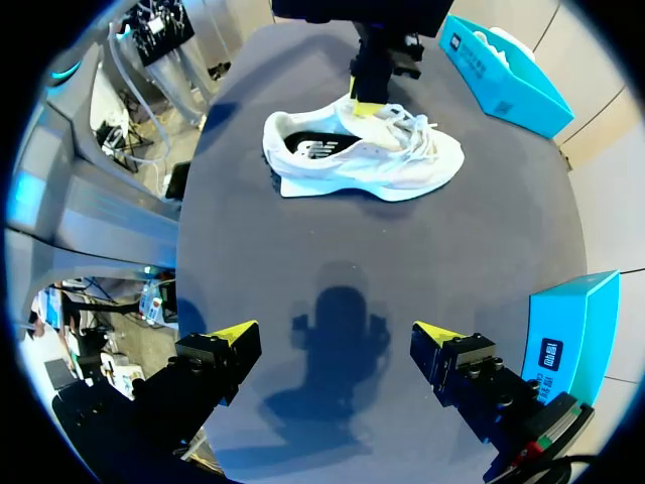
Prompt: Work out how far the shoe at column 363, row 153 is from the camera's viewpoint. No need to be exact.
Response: 21 cm

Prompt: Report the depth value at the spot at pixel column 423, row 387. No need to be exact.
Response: 26 cm

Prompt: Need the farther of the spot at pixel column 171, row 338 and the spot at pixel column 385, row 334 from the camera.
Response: the spot at pixel column 171, row 338

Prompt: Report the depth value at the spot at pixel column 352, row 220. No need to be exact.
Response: 30 cm

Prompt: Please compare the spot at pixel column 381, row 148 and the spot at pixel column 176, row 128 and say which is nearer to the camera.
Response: the spot at pixel column 381, row 148

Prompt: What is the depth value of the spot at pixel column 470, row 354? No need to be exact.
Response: 7 cm

